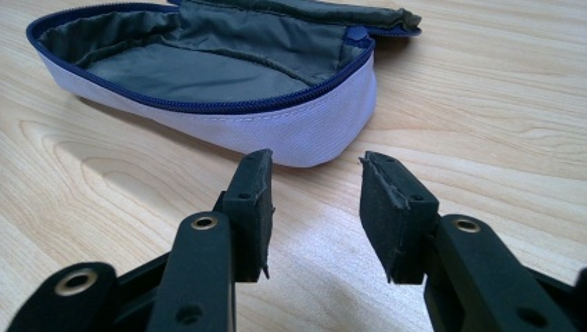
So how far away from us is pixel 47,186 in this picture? 16.9 centimetres
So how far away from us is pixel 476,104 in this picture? 19.8 centimetres
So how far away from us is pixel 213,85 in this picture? 20.7 centimetres
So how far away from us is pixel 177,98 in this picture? 19.8 centimetres
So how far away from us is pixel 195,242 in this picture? 6.4 centimetres
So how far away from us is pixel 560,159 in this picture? 16.4 centimetres
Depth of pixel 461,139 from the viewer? 17.8 centimetres
